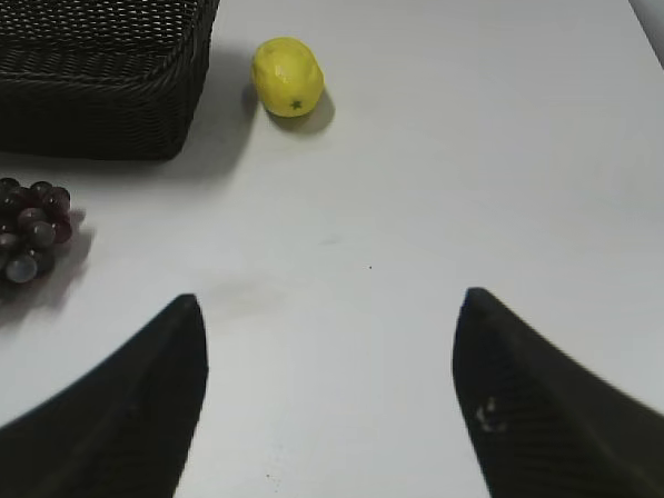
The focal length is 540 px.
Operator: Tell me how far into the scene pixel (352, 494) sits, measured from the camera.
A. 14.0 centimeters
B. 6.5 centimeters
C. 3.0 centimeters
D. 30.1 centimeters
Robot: D
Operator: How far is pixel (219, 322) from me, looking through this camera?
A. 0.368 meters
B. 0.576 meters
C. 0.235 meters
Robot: A
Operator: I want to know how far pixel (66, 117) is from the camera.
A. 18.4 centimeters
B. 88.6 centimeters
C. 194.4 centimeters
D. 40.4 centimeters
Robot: D
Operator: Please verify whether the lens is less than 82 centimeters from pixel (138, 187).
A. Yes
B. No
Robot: A
